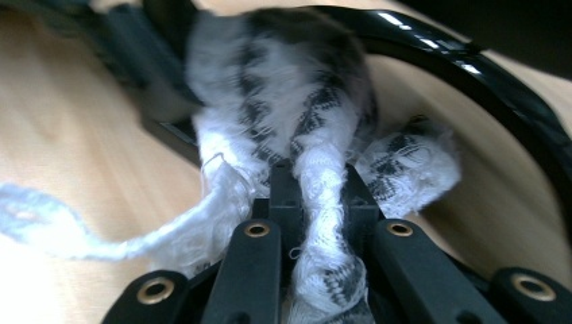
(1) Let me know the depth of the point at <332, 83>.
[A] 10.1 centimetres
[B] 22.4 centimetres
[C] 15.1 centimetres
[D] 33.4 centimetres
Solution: [A]
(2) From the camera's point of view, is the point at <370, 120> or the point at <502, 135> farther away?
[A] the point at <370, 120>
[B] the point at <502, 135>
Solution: [B]
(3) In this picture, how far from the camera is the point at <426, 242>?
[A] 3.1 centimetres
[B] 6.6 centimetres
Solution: [B]
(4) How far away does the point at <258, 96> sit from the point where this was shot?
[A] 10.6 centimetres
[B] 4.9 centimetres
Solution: [A]
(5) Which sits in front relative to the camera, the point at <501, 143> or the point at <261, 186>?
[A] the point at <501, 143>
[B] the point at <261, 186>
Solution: [B]
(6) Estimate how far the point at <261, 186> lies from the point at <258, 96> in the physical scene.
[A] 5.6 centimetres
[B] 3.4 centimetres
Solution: [B]
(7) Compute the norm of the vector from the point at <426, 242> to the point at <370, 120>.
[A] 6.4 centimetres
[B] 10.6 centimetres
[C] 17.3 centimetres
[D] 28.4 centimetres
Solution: [A]
